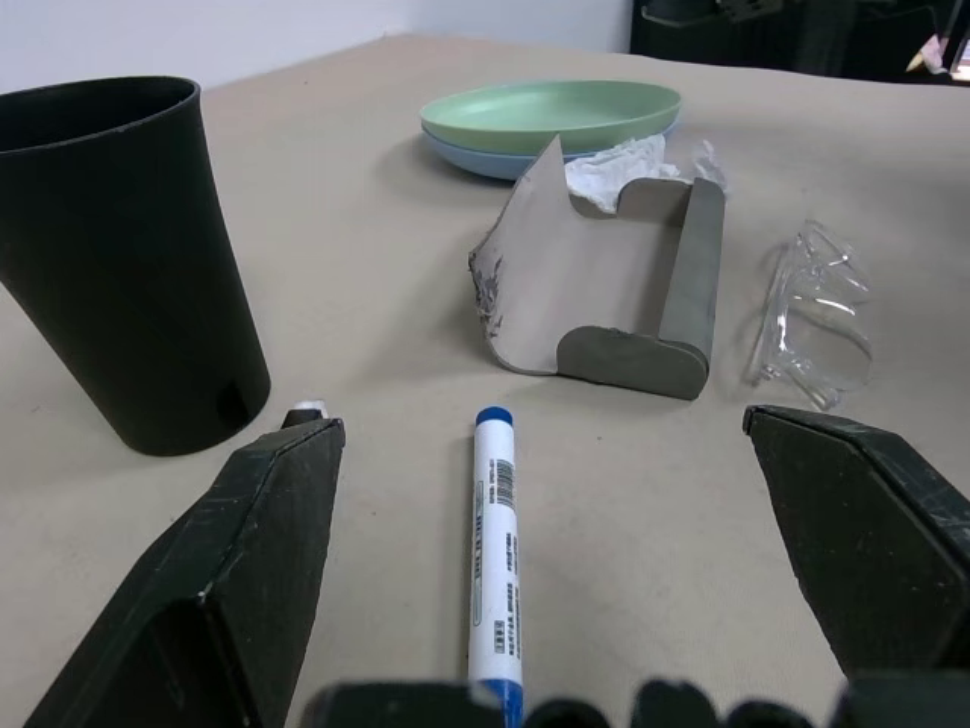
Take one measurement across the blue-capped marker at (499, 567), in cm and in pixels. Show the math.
Real span ≈ 1.2 cm
Opposite edges: (472, 567), (517, 567)
Span in the image = 517 - 472 = 45 px
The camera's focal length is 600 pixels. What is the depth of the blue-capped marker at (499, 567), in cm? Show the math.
Distance = focal length · real span / span in the image = 600 · 1.2 / 45 = 16.0 cm
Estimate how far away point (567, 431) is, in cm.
20.8
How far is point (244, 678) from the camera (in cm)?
6.2
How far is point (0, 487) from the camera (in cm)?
20.0
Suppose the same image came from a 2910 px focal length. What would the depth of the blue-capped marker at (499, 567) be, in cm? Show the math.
Distance = focal length · real span / span in the image = 2910 · 1.2 / 45 = 77.6 cm
